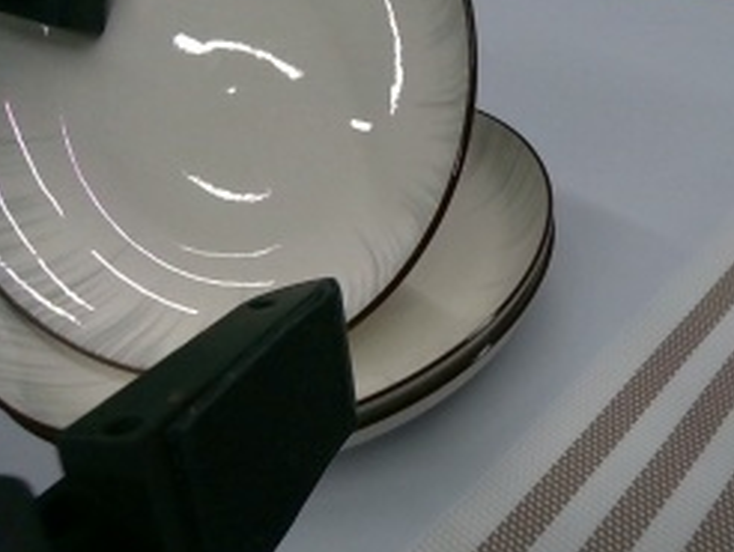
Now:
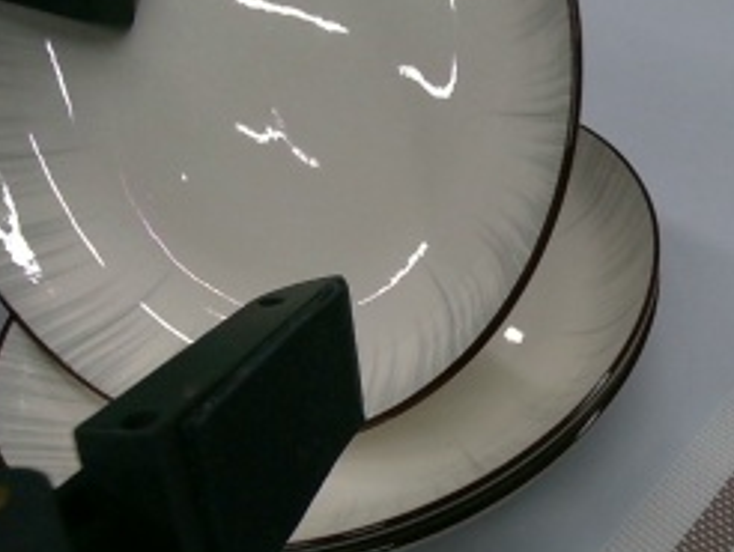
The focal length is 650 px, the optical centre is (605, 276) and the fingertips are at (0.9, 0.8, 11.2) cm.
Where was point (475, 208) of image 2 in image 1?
[395, 179]
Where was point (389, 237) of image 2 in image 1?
[324, 204]
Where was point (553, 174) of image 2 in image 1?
[455, 146]
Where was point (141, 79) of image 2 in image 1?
[111, 78]
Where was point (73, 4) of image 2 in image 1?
[54, 14]
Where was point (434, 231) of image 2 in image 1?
[361, 198]
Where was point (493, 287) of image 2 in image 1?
[410, 241]
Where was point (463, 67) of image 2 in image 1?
[394, 67]
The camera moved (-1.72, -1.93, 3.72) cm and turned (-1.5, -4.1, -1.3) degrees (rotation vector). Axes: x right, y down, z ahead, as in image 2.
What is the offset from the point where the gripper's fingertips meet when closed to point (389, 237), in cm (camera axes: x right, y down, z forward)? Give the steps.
In image 1: (324, 204)
Lens distortion: small
Without the rotation = (324, 204) rotated by (1.5, 4.1, 1.3) degrees = (379, 183)
Disparity in y = 183 - 237 = -54 px
Pixels from centre = 183 - 276 = -93 px
Depth = (focal length * move down - pixels from centre * move ahead) / disparity = (650 * (-1.93) - (-93) * 3.72) / (-54) = (-1254.5 - (-345.96)) / (-54) = -908.54 / (-54) = 16.8 cm
Right of the camera = (x - centre x) * depth / focal length = (389 - 605) * 16.8 / 650 = -5.6 cm
Down from the camera = (y - centre y) * depth / focal length = (237 - 276) * 16.8 / 650 = -1.0 cm
From the fingertips = (right, down, depth) - fingertips = (-5.6, -1.0, 16.8) - (0.9, 0.8, 11.2) = (-6.5, -1.8, 5.6) cm
Is that point where the fingertips would close? no
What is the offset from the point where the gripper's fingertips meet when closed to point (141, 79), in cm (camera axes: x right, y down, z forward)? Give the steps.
In image 1: (111, 78)
Lens distortion: too large to triangulate
Depth by eye ~ 18.0 cm
Right of the camera ~ -13.0 cm
Down from the camera ~ -5.5 cm
From the fingertips = (right, down, depth) - fingertips = (-13.0, -5.5, 18.0) - (0.9, 0.8, 11.2) = (-13.9, -6.3, 6.8) cm
Is that point where the fingertips would close? no
